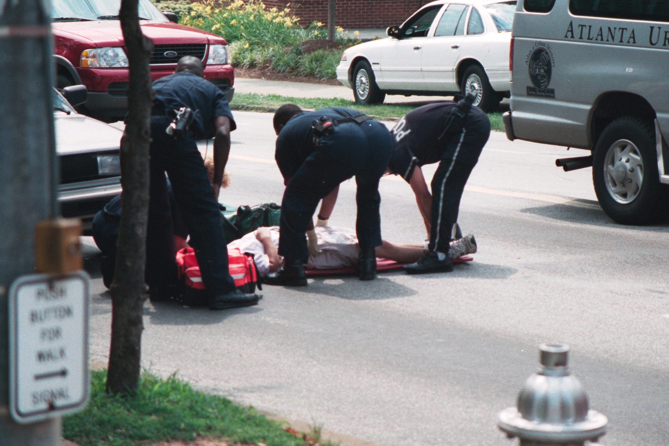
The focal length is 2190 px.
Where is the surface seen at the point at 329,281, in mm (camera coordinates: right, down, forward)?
(-39, 443, 16587)

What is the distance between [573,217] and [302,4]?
131 ft

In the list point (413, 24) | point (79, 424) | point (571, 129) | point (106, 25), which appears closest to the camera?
point (79, 424)

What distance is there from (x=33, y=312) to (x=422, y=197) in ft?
40.7

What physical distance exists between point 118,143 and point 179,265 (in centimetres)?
233

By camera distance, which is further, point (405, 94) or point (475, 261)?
point (405, 94)

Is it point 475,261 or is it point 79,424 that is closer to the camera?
point 79,424

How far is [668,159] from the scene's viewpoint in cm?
1947

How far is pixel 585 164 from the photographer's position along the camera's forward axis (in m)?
22.4

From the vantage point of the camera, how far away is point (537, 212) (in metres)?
21.7

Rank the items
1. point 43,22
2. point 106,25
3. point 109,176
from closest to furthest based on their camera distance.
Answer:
1. point 43,22
2. point 109,176
3. point 106,25

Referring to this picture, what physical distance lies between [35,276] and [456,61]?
3186cm

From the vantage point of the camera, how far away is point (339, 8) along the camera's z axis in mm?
62353

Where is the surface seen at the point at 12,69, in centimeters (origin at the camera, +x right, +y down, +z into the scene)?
(-66, -32, 450)

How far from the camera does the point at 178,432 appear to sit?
9498 mm

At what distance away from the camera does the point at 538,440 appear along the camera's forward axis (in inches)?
259

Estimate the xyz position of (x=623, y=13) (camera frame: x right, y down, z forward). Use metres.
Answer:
(2.65, -1.92, 20.02)

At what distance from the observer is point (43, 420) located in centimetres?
469

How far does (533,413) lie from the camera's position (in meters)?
6.62

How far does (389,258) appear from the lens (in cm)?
1735

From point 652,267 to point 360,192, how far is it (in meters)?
2.68

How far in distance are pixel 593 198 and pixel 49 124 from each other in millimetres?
18988

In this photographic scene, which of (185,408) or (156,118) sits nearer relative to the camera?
(185,408)
